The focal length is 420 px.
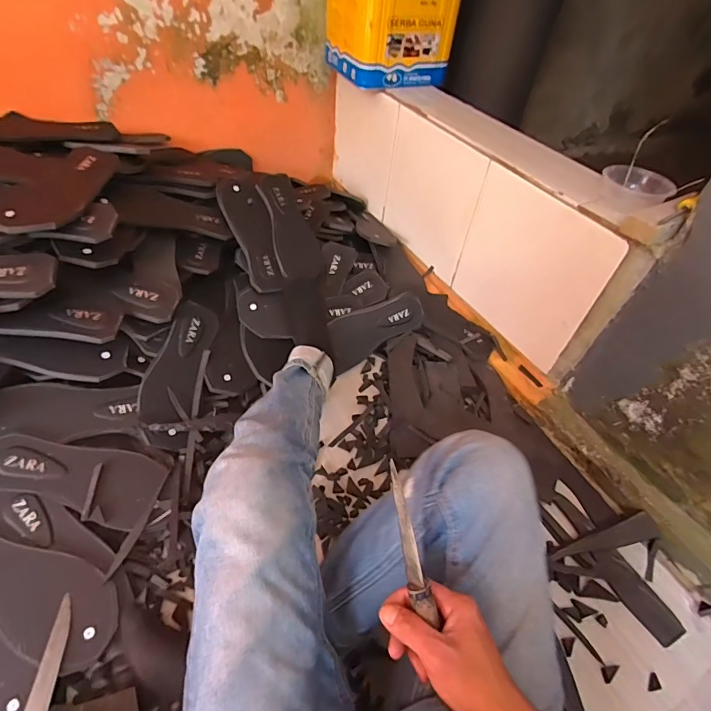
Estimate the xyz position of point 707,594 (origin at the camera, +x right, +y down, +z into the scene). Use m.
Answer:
(0.520, 0.353, 0.620)

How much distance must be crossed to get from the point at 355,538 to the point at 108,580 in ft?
1.06

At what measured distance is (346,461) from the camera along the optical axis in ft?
2.38

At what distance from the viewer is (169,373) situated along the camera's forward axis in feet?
2.27

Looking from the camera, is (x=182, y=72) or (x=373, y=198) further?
(x=373, y=198)

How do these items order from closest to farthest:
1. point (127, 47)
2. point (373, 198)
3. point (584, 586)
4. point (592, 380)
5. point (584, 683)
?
point (584, 683)
point (584, 586)
point (592, 380)
point (127, 47)
point (373, 198)

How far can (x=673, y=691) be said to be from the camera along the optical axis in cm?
55.1

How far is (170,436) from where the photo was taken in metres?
0.67

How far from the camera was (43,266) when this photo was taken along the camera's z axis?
0.58 metres

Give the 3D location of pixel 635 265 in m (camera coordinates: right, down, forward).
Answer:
(0.409, -0.131, 0.612)

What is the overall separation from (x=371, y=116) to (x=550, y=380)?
0.74 metres

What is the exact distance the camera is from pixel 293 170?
1.20 metres

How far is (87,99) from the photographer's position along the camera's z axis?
88.3cm

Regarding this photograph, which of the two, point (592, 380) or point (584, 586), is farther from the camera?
point (592, 380)

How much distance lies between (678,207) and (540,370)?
13.69 inches

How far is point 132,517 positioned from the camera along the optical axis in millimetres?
578

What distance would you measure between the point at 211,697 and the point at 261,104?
3.812ft

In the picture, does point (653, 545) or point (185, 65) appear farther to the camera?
point (185, 65)

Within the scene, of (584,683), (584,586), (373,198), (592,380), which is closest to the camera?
(584,683)

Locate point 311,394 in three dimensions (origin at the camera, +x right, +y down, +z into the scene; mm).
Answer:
(-66, 57, 625)

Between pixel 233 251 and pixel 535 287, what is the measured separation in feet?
1.93

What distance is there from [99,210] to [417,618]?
70.2 cm

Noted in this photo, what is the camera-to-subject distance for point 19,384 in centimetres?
60.1
